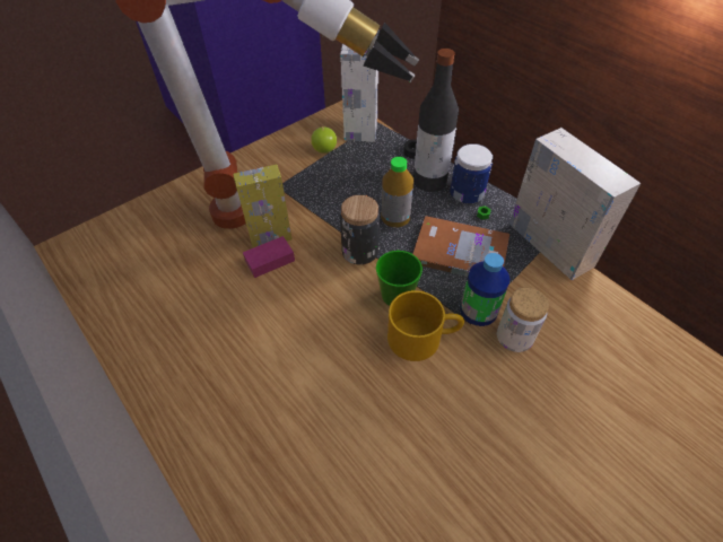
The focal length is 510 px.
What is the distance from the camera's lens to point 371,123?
47.06 inches

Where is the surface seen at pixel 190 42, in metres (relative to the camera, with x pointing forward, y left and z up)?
(1.970, 0.664, 0.888)

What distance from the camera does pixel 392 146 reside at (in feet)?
4.019

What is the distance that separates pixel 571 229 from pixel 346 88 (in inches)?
22.50

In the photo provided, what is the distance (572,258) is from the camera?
0.937 m

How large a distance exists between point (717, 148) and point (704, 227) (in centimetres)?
19.0

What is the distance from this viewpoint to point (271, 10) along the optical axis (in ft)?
6.417

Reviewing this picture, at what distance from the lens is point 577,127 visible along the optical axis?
4.114 feet

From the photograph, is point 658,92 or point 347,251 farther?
point 658,92

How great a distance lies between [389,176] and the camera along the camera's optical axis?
97.6cm

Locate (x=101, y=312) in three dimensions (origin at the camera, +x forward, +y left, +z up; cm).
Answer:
(93.4, 47.9, -7.6)

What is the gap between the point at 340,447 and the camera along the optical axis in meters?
0.773

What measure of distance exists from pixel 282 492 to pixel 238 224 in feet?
1.789

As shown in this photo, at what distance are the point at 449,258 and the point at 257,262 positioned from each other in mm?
369

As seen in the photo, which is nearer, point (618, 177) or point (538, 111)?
point (618, 177)

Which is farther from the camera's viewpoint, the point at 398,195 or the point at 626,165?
the point at 626,165

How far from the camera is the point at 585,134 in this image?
1.248 m
